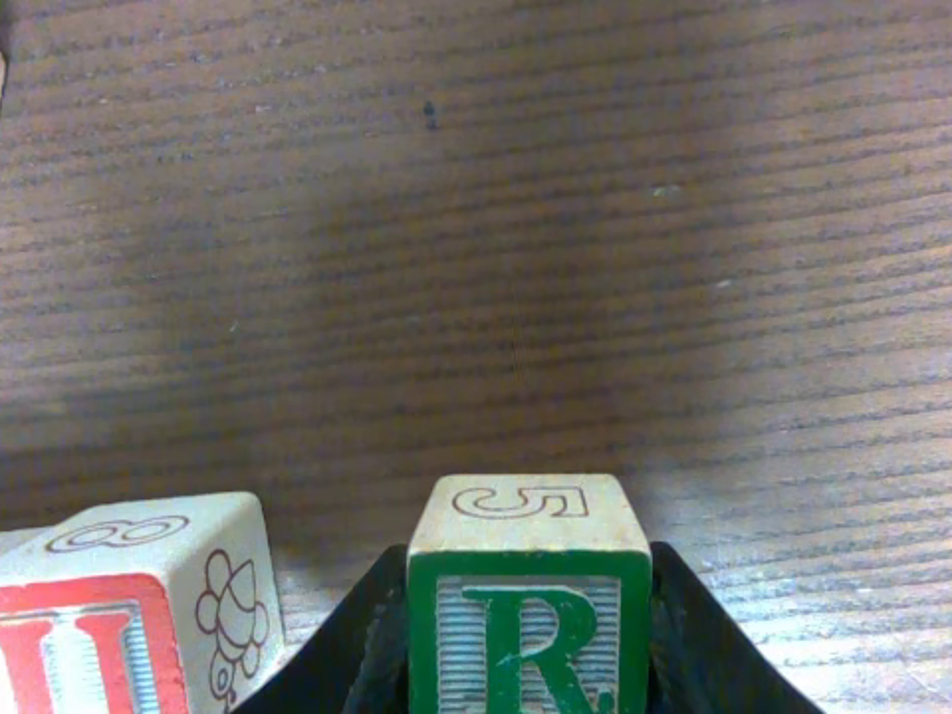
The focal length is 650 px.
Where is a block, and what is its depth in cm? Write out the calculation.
Position in the image: (530, 552)
Endpoints: (407, 594), (649, 594)
Size in the image = 649 − 407 = 242 px
True size ≈ 2.8 cm
Depth = focal length × true size / size in the image = 650 × 2.8 / 242 = 7.5 cm
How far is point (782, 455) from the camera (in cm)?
10.7
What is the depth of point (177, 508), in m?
0.10
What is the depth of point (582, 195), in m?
0.10
